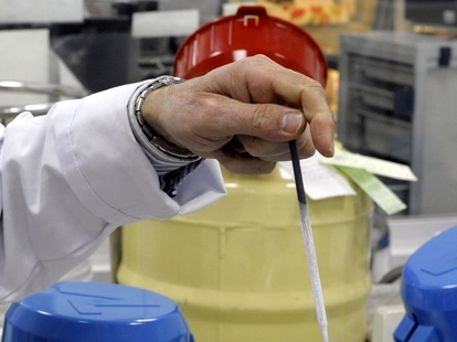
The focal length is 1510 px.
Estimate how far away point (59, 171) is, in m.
1.772
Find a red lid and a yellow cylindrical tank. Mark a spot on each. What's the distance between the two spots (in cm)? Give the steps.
Red lid: at (250, 43), depth ~ 220.5 cm
Yellow cylindrical tank: at (262, 286), depth ~ 220.1 cm
Offset across the image ~ 35.5 cm
Depth offset = 220.5 - 220.1 = 0.4 cm
Distance = sqrt(offset across the image**2 + depth offset**2) = sqrt(35.5**2 + 0.4**2) = 35.5 cm
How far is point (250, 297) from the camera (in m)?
2.200
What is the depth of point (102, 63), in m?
2.993
